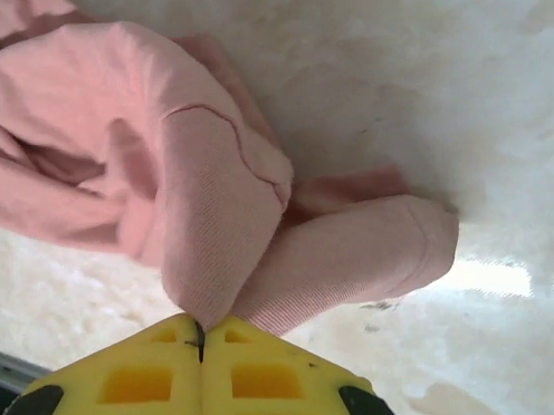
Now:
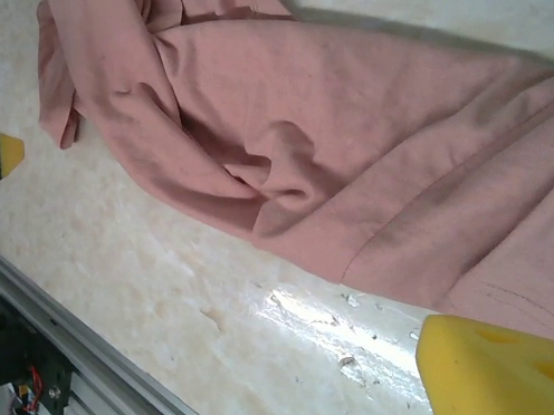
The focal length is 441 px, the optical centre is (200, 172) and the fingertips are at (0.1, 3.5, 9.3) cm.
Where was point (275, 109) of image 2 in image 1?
[104, 110]
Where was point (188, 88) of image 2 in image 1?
[19, 118]
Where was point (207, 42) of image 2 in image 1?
[15, 68]
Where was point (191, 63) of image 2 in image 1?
[10, 92]
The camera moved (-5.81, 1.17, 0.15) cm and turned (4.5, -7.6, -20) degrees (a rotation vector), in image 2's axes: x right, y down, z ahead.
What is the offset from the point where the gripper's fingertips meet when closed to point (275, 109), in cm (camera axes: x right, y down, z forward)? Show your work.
Match in image 1: (104, 110)
Lens distortion: small
With the camera's turn undone = (104, 110) rotated by (-4.5, 7.6, 20) degrees = (184, 127)
Parallax in x = 184 - 275 = -91 px
Pixels from centre = 184 - 200 = -16 px
Depth = (focal length * move right - pixels from centre * move ahead) / parallax = (441 * (-5.81) - (-16) * 0.15) / (-91) = (-2562.21 - (-2.4)) / (-91) = -2559.81 / (-91) = 28.1 cm
Right of the camera = (x - centre x) * depth / focal length = (275 - 200) * 28.1 / 441 = 4.8 cm
Down from the camera = (y - centre y) * depth / focal length = (109 - 172) * 28.1 / 441 = -4.0 cm
Offset = (right, down, depth) - fingertips = (4.8, -4.0, 28.1) - (0.1, 3.5, 9.3) = (4.7, -7.5, 18.8) cm
If I closed now, would that point be between the fingertips? no
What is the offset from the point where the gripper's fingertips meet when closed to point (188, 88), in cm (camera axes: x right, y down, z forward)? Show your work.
Match in image 1: (19, 118)
Lens distortion: small
With the camera's turn undone = (19, 118) rotated by (-4.5, 7.6, 20) degrees = (106, 108)
Parallax in x = 106 - 188 = -82 px
Pixels from centre = 106 - 200 = -94 px
Depth = (focal length * move right - pixels from centre * move ahead) / parallax = (441 * (-5.81) - (-94) * 0.15) / (-82) = (-2562.21 - (-14.1)) / (-82) = -2548.11 / (-82) = 31.1 cm
Right of the camera = (x - centre x) * depth / focal length = (188 - 200) * 31.1 / 441 = -0.8 cm
Down from the camera = (y - centre y) * depth / focal length = (88 - 172) * 31.1 / 441 = -5.9 cm
Offset = (right, down, depth) - fingertips = (-0.8, -5.9, 31.1) - (0.1, 3.5, 9.3) = (-0.9, -9.4, 21.8) cm
If I closed now, would that point be between the fingertips? no
